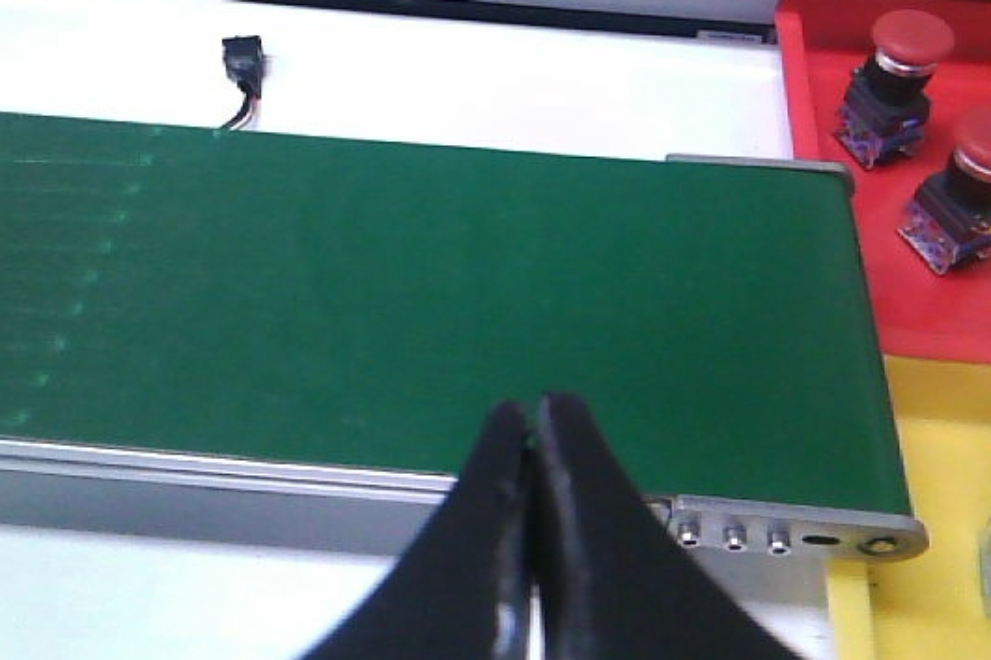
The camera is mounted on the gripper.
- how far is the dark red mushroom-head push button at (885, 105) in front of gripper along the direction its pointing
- 34.8 cm
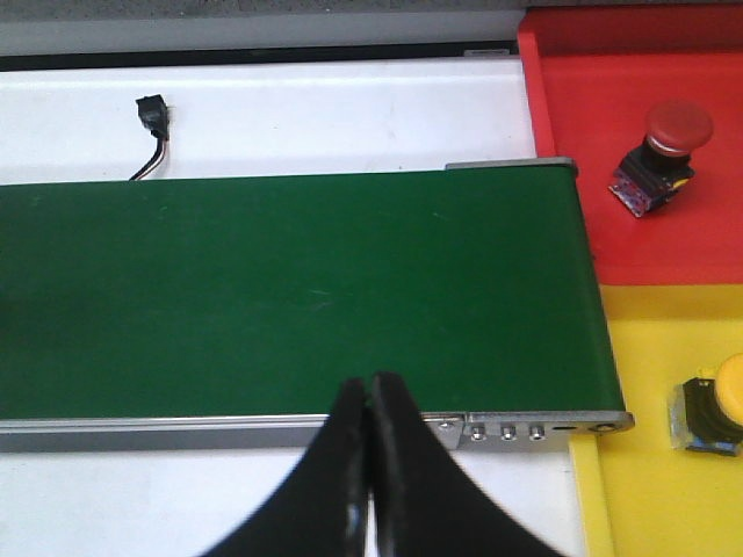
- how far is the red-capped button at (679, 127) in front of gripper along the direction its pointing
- 25.6 cm
